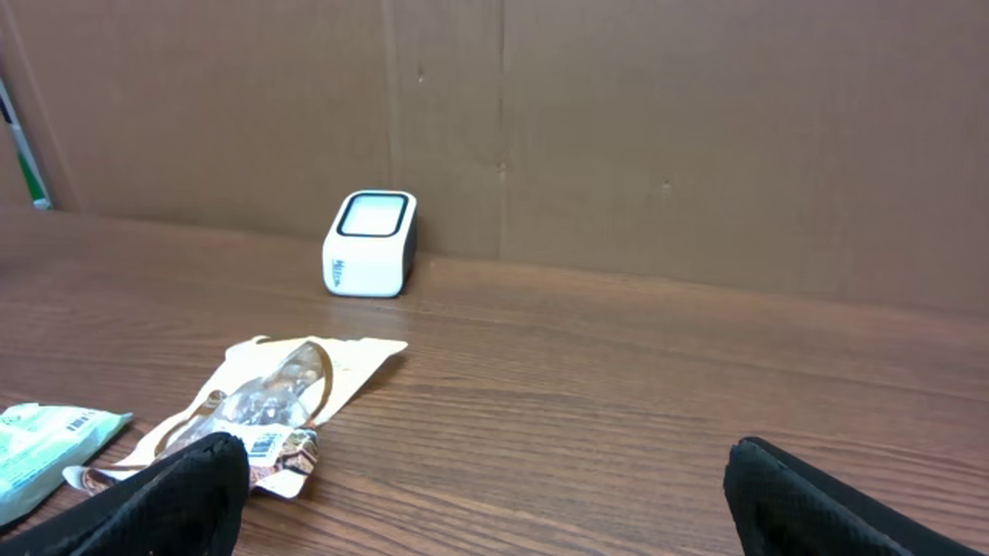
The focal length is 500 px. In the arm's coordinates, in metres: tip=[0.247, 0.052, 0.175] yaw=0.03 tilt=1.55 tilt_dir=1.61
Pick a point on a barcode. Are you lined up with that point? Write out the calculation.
Barcode: pixel (263, 445)
Spot straight below the gripper: below the image
Gap right in the image ≈ -0.138 m
Gap up in the image ≈ 0.157 m
Image right, in the arm's axes = (cos(yaw), sin(yaw)) = (cos(0.03), sin(0.03)) = (1.000, 0.030)
Image up, in the arm's axes = (-sin(yaw), cos(yaw)) = (-0.030, 1.000)
Move = gap right · image right + gap up · image up = -0.138 · (1.000, 0.030) + 0.157 · (-0.030, 1.000) = (-0.143, 0.153) m
Target = tip + move = (0.247, 0.052) + (-0.143, 0.153) = (0.104, 0.205) m
Distance to move = √((-0.143)² + 0.153²) = 0.209 m
Lined up (within 0.02 m)? 0.209 ≥ 0.02, so no
